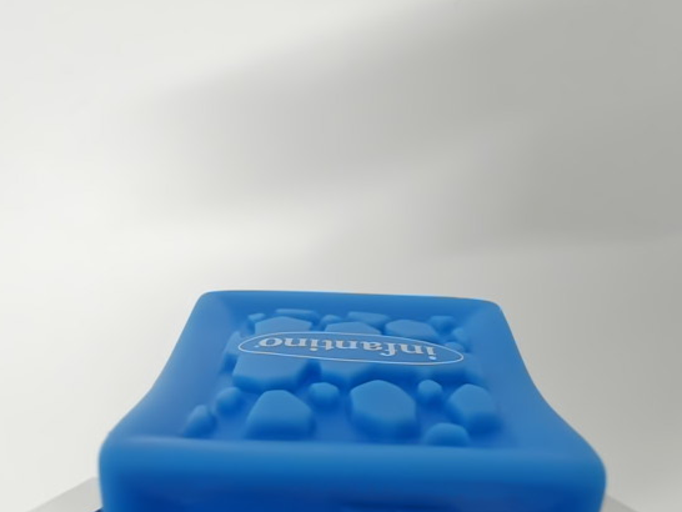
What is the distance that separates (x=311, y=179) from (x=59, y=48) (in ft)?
0.312

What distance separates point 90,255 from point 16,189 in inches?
1.34

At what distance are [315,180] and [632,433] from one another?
0.533 feet

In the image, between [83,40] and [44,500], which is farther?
[44,500]

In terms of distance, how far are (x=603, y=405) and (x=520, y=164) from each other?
10.4 centimetres

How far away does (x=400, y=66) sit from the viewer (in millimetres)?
218

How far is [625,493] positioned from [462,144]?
16.1 centimetres

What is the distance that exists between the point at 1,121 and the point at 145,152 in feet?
0.165

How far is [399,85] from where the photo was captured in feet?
0.720

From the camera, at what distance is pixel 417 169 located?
22.7 centimetres

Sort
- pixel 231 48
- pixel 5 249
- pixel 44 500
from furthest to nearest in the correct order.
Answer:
pixel 44 500 > pixel 5 249 > pixel 231 48

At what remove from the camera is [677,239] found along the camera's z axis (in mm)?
231

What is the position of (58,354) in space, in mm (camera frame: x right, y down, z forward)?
(-111, 38, 250)

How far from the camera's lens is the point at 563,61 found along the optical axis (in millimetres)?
216

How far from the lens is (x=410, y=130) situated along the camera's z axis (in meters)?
0.223

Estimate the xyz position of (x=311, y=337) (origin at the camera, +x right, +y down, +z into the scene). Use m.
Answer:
(-0.004, 0.012, 0.095)

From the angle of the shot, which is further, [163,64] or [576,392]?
[576,392]

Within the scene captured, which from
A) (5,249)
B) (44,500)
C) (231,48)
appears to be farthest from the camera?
(44,500)

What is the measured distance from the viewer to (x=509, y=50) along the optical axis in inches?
8.47

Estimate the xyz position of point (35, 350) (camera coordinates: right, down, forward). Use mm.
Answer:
(-119, 37, 250)

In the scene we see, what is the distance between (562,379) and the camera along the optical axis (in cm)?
24.7

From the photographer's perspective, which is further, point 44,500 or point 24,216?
point 44,500

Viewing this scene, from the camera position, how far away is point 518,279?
23.6cm
